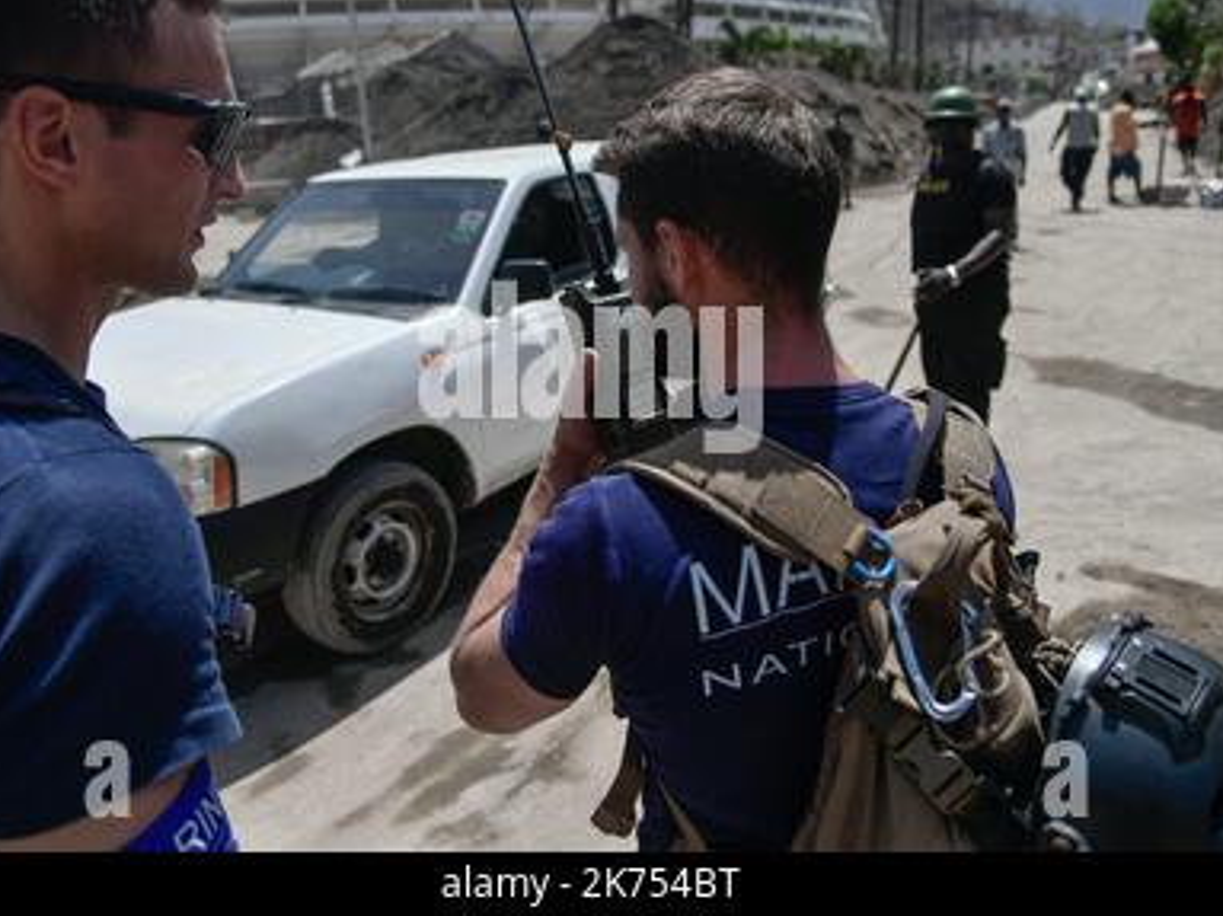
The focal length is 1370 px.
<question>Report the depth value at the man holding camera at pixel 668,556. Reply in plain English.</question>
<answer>It's roughly 119.1 centimeters from the lens.</answer>
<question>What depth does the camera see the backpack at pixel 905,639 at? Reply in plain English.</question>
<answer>Its depth is about 113.0 centimeters.</answer>
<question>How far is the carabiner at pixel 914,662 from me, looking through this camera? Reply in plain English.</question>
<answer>Maybe 112.1 centimeters.</answer>
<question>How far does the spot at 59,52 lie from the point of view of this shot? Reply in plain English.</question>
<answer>It's roughly 107.5 centimeters from the lens.</answer>
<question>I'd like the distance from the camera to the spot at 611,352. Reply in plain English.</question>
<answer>It's about 149.5 centimeters away.</answer>
